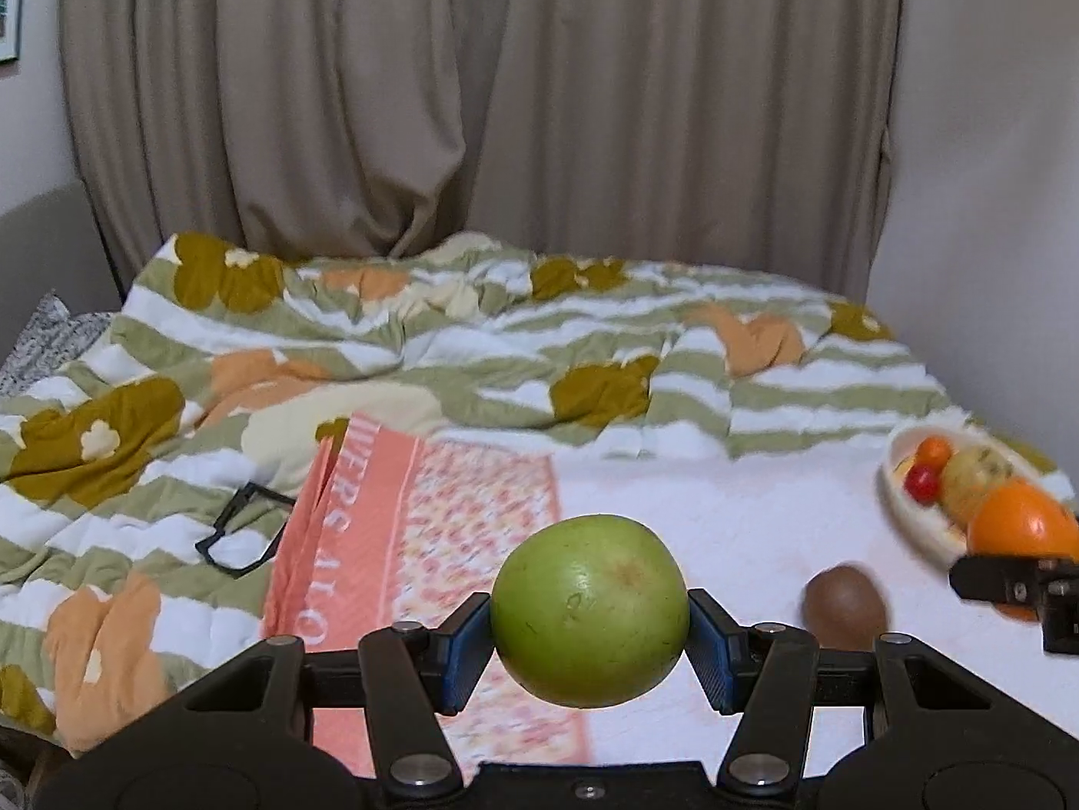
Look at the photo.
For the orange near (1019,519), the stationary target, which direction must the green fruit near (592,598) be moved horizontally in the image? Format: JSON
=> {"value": "right"}
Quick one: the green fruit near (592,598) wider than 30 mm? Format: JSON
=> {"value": true}
